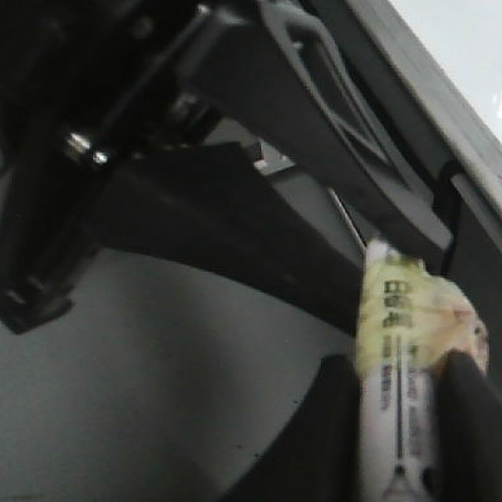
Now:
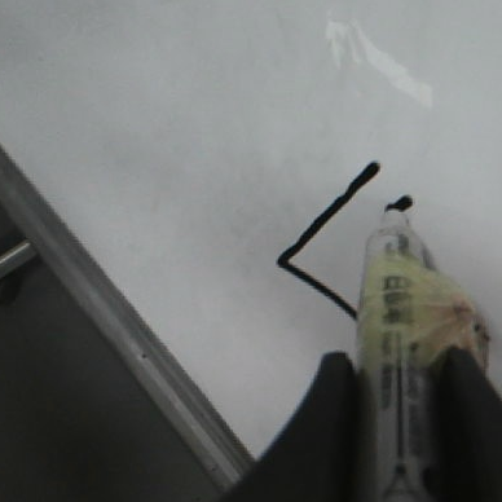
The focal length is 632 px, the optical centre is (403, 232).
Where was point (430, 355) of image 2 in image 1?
moved
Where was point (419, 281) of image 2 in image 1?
moved
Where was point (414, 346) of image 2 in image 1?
moved
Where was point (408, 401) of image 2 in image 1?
moved
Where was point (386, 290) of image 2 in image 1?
moved
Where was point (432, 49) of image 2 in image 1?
out of view
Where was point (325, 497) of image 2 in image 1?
on the gripper
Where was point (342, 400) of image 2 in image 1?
on the gripper
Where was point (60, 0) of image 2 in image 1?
out of view
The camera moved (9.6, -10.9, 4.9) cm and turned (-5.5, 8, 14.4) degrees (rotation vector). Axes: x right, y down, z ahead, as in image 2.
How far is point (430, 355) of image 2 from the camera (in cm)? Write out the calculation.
Same point in image 1: it moved, so can't triangulate
Depth by eye ≈ 10.9 cm
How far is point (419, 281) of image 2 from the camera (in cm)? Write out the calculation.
Same point in image 1: it moved, so can't triangulate
Depth by eye ≈ 12.3 cm
